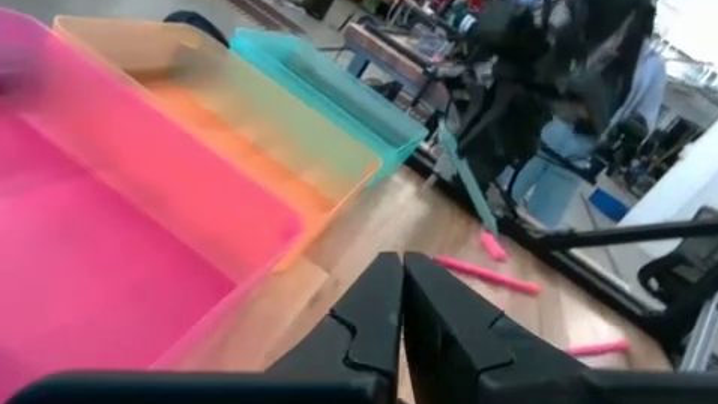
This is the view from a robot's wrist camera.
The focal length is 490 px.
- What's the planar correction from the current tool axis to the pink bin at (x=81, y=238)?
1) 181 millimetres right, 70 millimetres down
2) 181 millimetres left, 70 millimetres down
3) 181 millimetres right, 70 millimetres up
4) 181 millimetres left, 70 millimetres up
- 2) 181 millimetres left, 70 millimetres down
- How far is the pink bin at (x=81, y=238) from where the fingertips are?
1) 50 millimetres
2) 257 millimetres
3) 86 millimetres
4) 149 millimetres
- 2) 257 millimetres
